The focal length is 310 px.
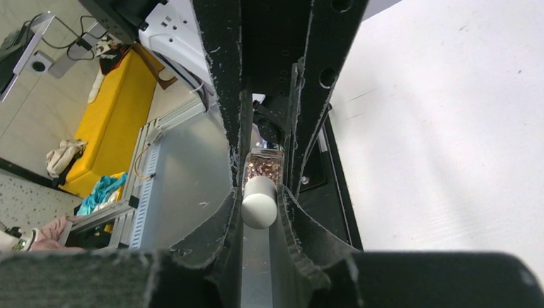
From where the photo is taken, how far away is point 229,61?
0.14m

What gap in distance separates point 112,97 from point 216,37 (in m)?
2.73

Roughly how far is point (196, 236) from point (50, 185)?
2649 mm

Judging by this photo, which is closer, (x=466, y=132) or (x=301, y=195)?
(x=466, y=132)

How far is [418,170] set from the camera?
1.415ft

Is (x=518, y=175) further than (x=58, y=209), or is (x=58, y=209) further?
(x=58, y=209)

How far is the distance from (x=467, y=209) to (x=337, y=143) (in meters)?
0.21

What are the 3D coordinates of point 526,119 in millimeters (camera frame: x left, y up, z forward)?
(-324, 44, 395)

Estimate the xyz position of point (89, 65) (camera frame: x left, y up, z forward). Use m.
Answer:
(1.729, 0.837, 2.820)

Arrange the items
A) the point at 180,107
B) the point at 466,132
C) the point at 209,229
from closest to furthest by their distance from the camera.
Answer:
the point at 209,229 → the point at 466,132 → the point at 180,107

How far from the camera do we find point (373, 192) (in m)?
0.45

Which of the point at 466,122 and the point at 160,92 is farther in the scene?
the point at 160,92

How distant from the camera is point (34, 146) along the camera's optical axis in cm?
214.9

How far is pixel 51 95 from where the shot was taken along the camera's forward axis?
2.39 metres

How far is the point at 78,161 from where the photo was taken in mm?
2171

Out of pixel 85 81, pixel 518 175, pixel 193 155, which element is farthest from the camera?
pixel 85 81

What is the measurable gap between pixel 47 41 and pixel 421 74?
30.50 inches

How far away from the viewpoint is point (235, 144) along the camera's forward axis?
0.515 feet

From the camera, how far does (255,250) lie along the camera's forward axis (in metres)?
0.50

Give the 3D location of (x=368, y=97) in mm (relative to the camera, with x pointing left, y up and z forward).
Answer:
(-171, 100, 545)

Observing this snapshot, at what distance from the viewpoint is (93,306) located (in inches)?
1.16

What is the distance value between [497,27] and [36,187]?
8.696 feet

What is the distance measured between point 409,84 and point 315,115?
0.43 meters
